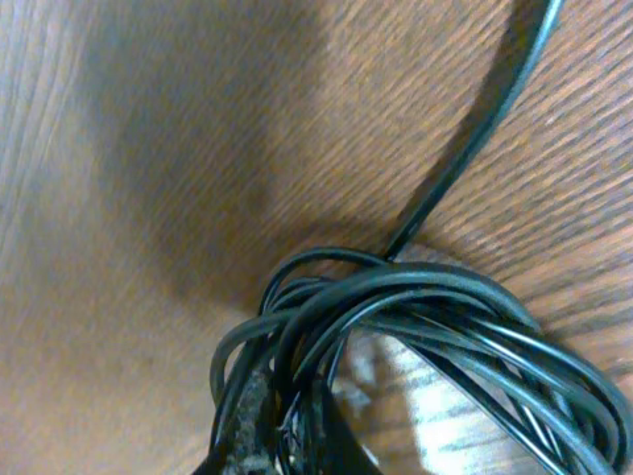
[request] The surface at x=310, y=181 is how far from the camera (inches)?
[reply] The surface at x=310, y=181 sits about 4.4 in away.
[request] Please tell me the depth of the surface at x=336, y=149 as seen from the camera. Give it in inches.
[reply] The camera is 4.1 in from the surface at x=336, y=149.
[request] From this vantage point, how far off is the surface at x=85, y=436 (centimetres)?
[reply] Approximately 24.9 cm.
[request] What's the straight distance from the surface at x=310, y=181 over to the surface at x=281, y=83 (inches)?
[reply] Approximately 1.0 in.
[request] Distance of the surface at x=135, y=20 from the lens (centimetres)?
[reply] It's 12.2 cm away.
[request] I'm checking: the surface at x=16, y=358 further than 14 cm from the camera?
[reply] Yes
